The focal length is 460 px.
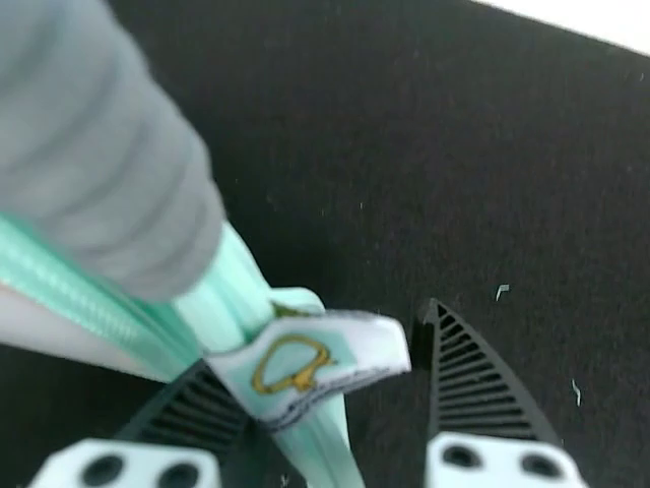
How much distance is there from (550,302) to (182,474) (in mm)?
182

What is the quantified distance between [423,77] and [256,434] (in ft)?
0.75

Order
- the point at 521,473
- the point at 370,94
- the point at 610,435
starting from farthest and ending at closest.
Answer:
the point at 370,94 → the point at 610,435 → the point at 521,473

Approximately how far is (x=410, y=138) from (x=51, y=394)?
20.4 centimetres

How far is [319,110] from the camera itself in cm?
25.4

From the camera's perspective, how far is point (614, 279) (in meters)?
0.21

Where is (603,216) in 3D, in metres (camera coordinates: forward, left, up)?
(0.229, -0.133, 0.014)

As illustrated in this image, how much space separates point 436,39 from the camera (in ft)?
0.92

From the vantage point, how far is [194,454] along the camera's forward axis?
2.94 inches

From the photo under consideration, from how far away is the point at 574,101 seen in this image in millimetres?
263

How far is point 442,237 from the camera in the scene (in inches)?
8.69

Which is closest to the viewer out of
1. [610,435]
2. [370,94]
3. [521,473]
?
[521,473]

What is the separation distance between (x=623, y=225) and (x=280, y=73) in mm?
199

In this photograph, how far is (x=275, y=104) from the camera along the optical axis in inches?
10.02

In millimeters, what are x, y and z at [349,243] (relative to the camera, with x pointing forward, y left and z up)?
(218, -6, 0)

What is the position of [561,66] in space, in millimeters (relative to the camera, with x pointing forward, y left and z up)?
(275, -134, 106)

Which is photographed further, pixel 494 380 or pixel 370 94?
pixel 370 94

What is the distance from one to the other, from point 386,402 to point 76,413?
0.403 ft

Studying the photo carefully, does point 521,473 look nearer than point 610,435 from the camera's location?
Yes

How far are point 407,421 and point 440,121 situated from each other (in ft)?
0.52

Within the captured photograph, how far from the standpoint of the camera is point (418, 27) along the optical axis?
285mm

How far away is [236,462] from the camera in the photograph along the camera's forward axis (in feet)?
0.28

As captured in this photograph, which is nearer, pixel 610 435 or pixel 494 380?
pixel 494 380
